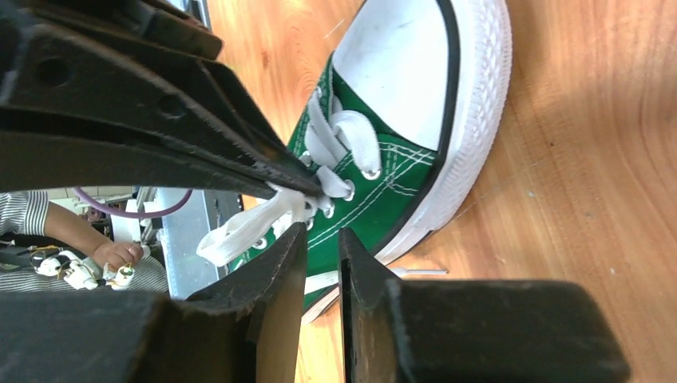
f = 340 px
Operator: The shoe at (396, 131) on the left side of the tool? True or false?
Robot: false
Operator: What forward distance along the gripper's pointing direction separates the fingertips from the shoe? Give it in mm. Roughly is fine. Write numbers in words.
Robot: twenty-one millimetres
